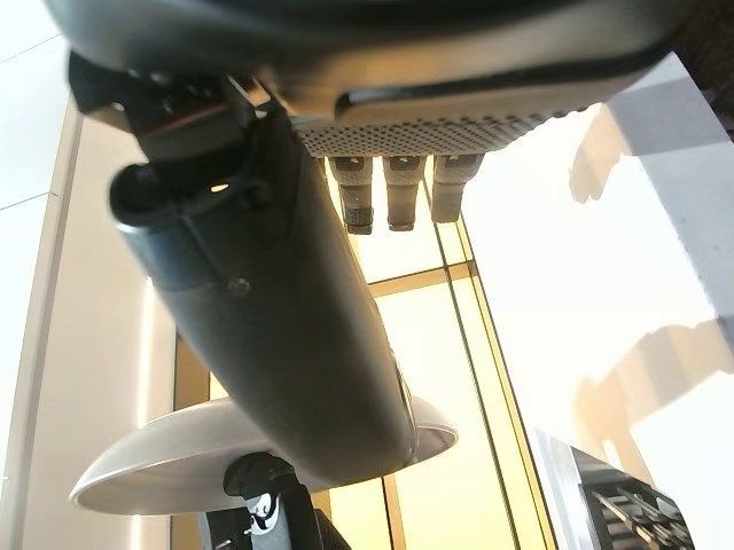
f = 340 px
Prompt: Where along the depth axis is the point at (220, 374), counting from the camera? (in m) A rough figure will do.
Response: about 0.07 m

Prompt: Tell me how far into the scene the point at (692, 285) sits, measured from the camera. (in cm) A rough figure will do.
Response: about 15 cm

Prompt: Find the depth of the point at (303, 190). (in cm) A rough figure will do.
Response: about 6 cm

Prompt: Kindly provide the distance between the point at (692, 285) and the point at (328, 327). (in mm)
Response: about 166 mm

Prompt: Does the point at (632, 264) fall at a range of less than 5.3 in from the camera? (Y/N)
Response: N

